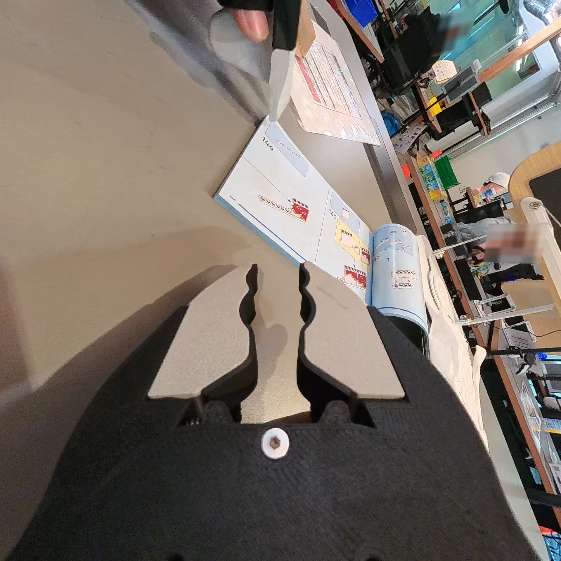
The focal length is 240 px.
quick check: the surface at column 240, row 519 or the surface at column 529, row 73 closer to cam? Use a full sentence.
Between the surface at column 240, row 519 and the surface at column 529, row 73, the one that comes first in depth is the surface at column 240, row 519.
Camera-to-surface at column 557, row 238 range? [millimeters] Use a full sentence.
From the lens, the surface at column 557, row 238 is about 356 millimetres away.
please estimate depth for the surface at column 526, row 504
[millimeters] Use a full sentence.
In this image, the depth of the surface at column 526, row 504 is roughly 461 millimetres.
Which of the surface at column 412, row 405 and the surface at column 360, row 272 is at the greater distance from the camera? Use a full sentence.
Of the surface at column 412, row 405 and the surface at column 360, row 272, the one farther from the camera is the surface at column 360, row 272.
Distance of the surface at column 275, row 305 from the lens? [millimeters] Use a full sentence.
In camera coordinates, the surface at column 275, row 305 has a depth of 171 millimetres.
